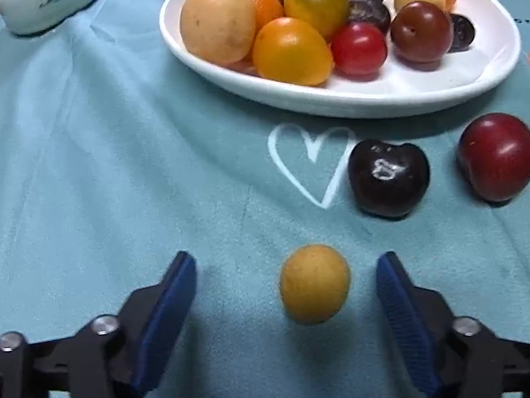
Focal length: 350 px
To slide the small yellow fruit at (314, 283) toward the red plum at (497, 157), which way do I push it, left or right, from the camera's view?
right
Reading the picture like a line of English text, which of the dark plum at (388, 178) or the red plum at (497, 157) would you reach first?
the dark plum
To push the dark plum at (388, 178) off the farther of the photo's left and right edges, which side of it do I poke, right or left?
right
